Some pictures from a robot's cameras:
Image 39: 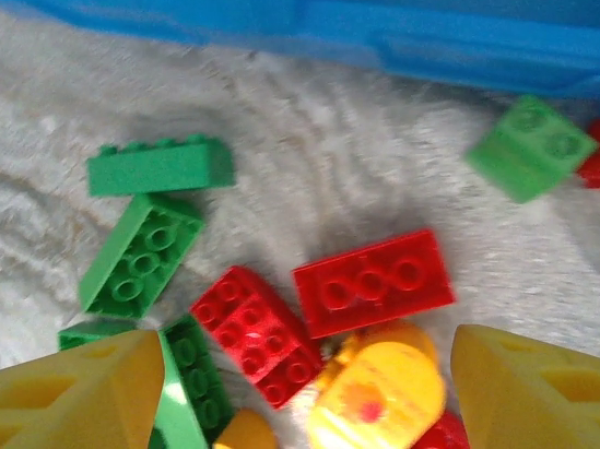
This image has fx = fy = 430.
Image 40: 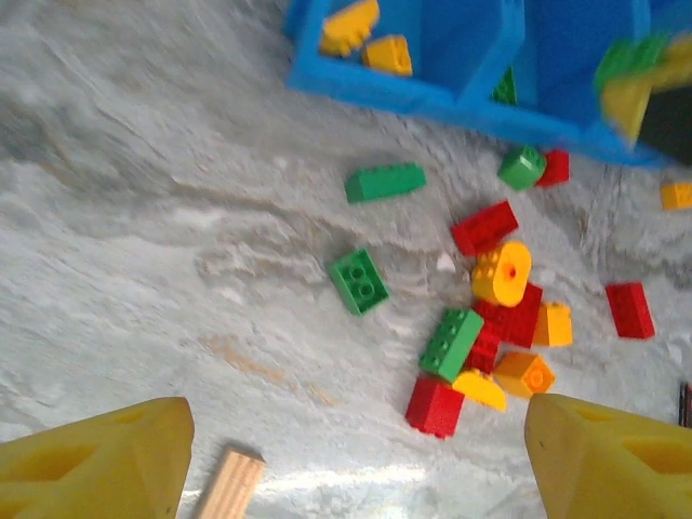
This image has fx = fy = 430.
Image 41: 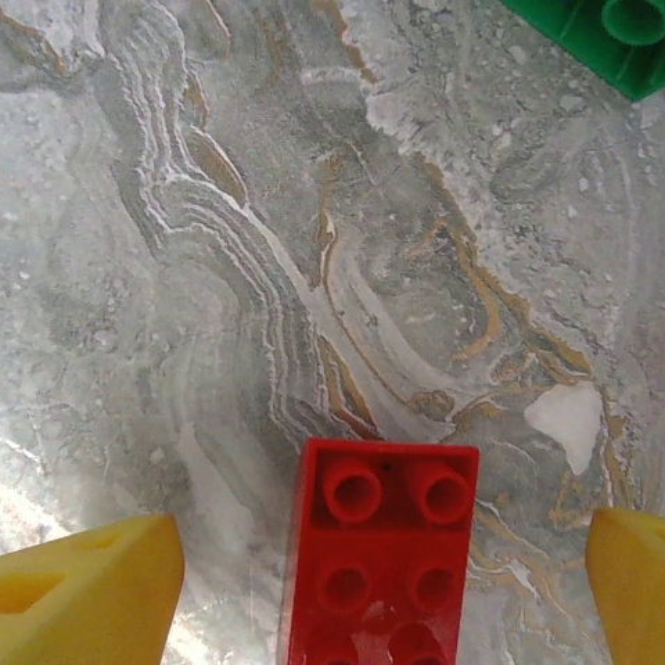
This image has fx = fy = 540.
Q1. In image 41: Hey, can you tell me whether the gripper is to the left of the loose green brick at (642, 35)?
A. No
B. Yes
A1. B

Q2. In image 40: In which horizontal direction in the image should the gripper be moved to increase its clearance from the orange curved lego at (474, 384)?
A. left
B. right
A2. A

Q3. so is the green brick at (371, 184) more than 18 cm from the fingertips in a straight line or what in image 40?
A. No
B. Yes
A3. B

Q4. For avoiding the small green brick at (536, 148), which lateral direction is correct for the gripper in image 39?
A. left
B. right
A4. A

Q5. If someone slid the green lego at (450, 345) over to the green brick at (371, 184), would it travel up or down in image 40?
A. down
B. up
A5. B

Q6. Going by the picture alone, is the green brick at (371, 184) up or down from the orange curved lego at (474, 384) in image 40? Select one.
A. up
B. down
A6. A

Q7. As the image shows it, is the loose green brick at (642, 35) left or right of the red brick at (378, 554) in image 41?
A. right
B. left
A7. A

